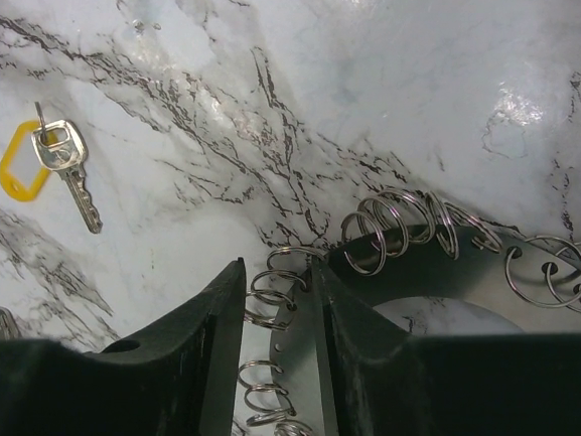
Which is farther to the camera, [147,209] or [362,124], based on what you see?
[147,209]

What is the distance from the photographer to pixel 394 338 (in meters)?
0.08

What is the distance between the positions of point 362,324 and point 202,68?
10.9 centimetres

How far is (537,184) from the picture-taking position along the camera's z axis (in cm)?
12.1

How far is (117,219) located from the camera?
7.28 inches

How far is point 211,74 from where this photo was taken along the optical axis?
0.14m

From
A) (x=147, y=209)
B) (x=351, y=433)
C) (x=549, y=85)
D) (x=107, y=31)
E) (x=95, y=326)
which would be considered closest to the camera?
(x=351, y=433)

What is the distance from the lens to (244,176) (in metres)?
0.15

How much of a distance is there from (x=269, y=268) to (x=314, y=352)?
4.1 centimetres

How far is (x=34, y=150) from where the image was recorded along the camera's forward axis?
18.7 cm

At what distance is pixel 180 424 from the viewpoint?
0.221ft

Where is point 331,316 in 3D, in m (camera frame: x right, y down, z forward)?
(0.010, 0.024, 0.095)

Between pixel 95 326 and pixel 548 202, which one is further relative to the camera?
pixel 95 326

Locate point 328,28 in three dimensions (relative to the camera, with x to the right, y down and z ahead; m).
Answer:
(0.012, -0.061, 0.126)

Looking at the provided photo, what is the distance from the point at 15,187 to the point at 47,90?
0.06 meters

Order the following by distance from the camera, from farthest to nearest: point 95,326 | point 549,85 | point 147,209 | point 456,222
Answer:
1. point 95,326
2. point 147,209
3. point 456,222
4. point 549,85

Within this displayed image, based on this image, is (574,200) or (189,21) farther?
(189,21)

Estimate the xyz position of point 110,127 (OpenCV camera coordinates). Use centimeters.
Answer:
(-7.7, -3.9, 16.9)

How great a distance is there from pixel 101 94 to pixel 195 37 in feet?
0.17

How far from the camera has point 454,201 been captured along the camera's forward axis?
13.1 centimetres

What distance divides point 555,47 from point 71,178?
0.633 ft

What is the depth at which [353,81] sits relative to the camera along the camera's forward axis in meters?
0.13
